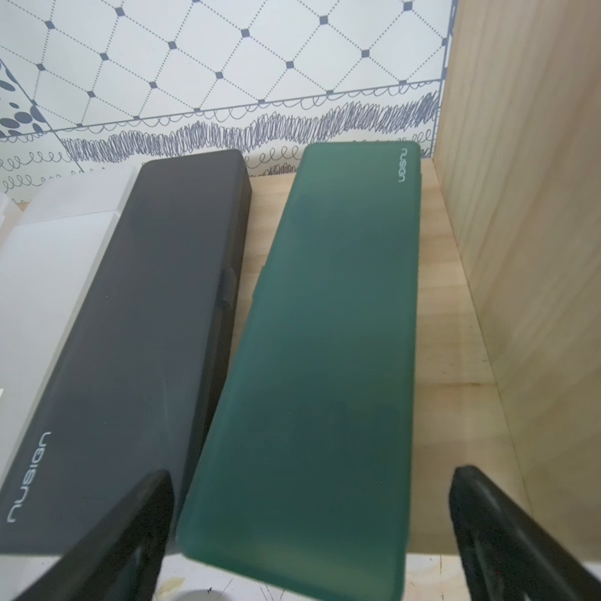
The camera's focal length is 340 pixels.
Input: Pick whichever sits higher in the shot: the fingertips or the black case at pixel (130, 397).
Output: the black case at pixel (130, 397)
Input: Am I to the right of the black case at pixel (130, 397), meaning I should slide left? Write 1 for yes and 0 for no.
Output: 1
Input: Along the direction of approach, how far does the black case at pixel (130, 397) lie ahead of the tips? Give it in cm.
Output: about 3.6 cm
